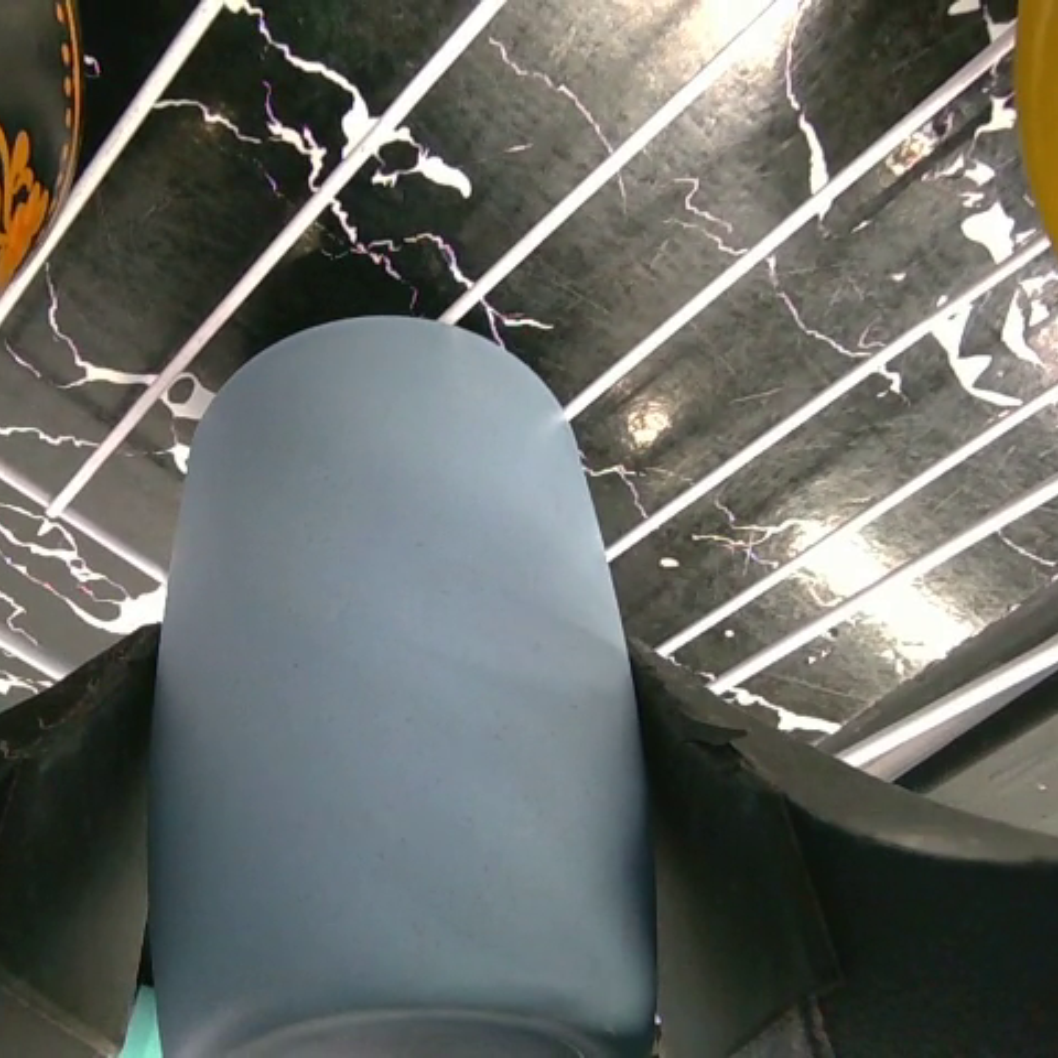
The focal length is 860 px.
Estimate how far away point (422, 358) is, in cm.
13.9
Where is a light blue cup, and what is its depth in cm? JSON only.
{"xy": [402, 849], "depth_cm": 9.4}
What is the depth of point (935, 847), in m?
0.061
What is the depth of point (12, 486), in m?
0.200
